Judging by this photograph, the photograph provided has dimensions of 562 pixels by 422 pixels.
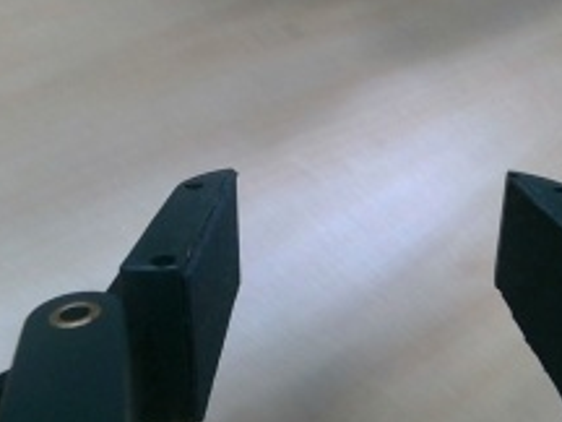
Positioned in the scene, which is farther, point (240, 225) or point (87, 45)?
point (87, 45)

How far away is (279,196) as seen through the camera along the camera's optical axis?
0.532 ft

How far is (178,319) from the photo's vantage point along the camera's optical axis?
73 mm

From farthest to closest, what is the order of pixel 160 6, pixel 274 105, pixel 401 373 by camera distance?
pixel 160 6 > pixel 274 105 > pixel 401 373

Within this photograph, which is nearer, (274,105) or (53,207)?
(53,207)

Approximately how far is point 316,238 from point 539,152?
8.2cm

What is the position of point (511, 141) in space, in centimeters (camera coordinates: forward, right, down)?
(18.0, 7.6, -2.3)

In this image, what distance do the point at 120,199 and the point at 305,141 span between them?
5.7cm

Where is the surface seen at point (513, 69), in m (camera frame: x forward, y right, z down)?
(0.201, 0.086, -0.052)

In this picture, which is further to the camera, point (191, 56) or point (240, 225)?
point (191, 56)

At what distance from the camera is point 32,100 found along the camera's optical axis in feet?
0.583

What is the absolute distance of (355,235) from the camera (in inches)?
6.15

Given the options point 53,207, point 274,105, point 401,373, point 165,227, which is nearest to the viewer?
point 165,227

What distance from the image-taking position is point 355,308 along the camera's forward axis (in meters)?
0.144

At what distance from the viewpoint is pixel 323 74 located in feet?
0.632

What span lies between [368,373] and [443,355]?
20 mm

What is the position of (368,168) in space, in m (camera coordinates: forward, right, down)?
(0.170, 0.027, -0.013)

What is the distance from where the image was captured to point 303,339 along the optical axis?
5.44 inches

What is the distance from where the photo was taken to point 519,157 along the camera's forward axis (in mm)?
176

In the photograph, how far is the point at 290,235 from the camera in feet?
0.509

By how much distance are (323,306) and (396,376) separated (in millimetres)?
24

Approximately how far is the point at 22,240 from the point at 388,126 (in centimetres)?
11.2

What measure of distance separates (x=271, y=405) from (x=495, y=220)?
0.083m
